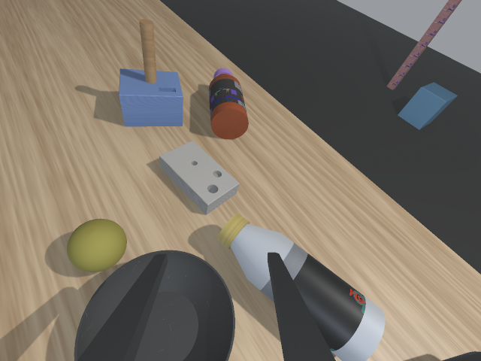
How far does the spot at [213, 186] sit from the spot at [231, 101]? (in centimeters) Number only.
11.7

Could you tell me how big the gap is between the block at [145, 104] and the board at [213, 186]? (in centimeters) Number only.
4.9

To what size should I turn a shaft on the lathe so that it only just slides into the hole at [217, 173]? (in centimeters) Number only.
0.9

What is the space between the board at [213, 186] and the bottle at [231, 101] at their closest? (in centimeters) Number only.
3.6

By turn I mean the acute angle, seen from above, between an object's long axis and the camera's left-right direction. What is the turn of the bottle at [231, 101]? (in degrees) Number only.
83

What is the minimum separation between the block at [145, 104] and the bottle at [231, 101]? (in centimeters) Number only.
3.5

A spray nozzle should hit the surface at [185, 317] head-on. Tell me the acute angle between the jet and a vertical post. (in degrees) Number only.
0

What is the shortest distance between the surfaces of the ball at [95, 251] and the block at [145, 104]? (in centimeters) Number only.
14.6

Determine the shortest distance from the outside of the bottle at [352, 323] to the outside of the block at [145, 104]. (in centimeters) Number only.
16.2

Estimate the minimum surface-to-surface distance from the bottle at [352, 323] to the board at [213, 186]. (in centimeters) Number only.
2.9

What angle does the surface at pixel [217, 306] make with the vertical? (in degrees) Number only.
41

